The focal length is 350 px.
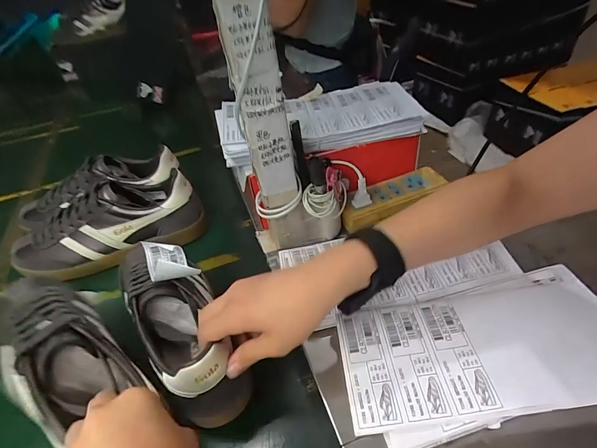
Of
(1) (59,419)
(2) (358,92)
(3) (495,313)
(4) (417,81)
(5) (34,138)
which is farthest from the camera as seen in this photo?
(4) (417,81)

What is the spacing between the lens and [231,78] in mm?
333

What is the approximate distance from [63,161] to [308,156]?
0.748 m

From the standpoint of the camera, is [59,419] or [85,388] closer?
[59,419]

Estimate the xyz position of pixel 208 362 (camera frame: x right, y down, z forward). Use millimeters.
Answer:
(-76, 118, 293)

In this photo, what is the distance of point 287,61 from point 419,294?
826 millimetres

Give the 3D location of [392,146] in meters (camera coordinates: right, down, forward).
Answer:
(0.130, -0.106, 0.481)

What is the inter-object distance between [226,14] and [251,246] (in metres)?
0.364

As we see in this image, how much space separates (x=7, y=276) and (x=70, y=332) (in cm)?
33.1

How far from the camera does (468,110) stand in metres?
1.873

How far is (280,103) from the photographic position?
342 mm

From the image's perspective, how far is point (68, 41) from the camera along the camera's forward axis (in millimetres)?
1090

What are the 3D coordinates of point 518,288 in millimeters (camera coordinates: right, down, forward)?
(234, 68, 361)

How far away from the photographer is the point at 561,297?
0.342m

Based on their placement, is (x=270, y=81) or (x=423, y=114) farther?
(x=423, y=114)

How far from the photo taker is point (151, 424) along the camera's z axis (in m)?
0.208

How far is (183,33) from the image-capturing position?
4.089 feet

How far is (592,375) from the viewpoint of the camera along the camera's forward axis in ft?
0.911

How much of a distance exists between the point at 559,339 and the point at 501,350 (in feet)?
0.179

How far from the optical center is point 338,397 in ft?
1.044

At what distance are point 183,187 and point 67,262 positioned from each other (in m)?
0.194

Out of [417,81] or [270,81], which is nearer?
[270,81]

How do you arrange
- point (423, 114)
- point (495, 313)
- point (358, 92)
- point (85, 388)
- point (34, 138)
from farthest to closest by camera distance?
point (34, 138) > point (358, 92) > point (423, 114) > point (495, 313) > point (85, 388)
